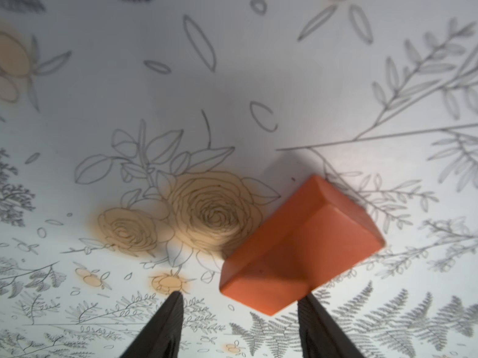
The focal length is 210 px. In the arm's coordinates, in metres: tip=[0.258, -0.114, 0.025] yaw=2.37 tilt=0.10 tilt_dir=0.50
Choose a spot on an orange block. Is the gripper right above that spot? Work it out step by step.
Orange block: pixel (300, 248)
Going straight down, the gripper lands at: (237, 299)
Error right in the picture ≈ 0.020 m
Error up in the picture ≈ 0.039 m
Picture right, in the arm's axes = (cos(yaw), sin(yaw)) = (cos(2.37), sin(2.37)) = (-0.717, 0.697)
Picture up, in the arm's axes = (-sin(yaw), cos(yaw)) = (-0.697, -0.717)
Move = error right × picture right + error up × picture up = 0.020 × (-0.717, 0.697) + 0.039 × (-0.697, -0.717) = (-0.042, -0.014) m
Target = tip + move = (0.258, -0.114) + (-0.042, -0.014) = (0.216, -0.128) m
Distance to move = √((-0.042)² + (-0.014)²) = 0.044 m
Lined up (within 0.02 m)? 0.044 ≥ 0.02, so no
